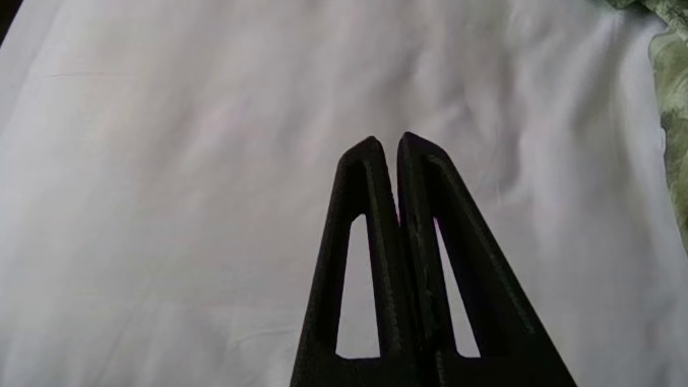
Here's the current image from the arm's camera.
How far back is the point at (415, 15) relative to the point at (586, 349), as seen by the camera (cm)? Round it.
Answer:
13 cm.
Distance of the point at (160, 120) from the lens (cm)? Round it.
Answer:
39 cm.
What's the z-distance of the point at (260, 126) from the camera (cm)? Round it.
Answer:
39 cm.
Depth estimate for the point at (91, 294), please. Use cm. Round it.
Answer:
33 cm.
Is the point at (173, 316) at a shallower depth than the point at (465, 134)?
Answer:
Yes.
